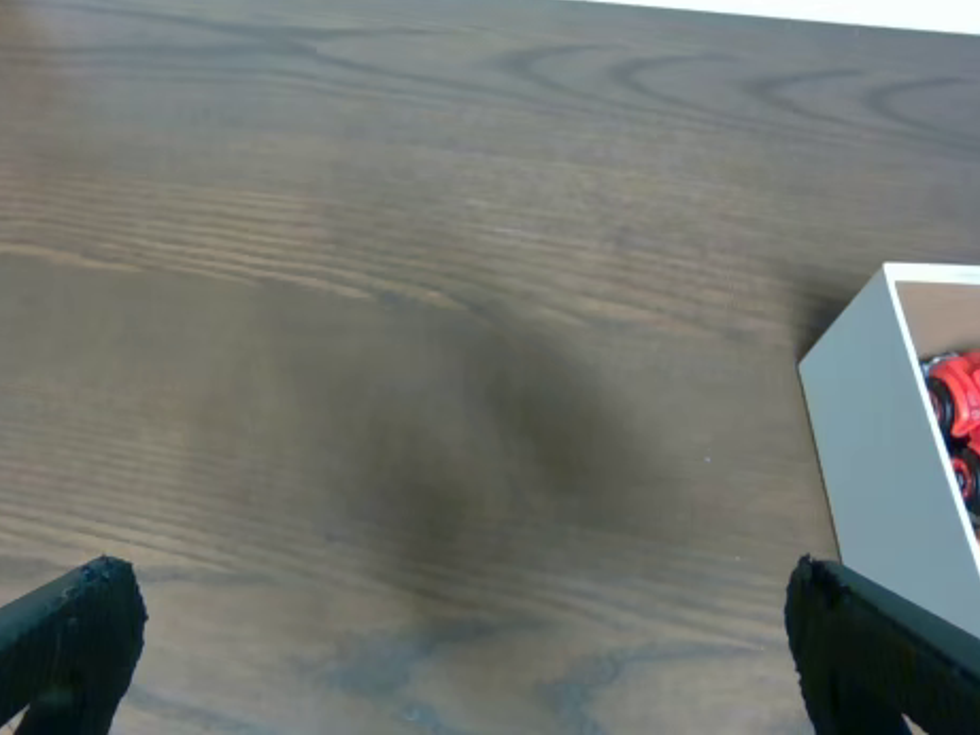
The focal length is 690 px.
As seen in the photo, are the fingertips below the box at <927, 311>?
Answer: yes
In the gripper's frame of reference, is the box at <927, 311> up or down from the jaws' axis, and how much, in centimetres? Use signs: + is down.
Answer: +6.4
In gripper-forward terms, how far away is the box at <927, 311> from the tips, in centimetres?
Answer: 25.8
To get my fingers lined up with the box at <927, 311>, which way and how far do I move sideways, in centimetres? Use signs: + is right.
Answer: +24.3
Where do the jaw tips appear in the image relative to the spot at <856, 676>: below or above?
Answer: above
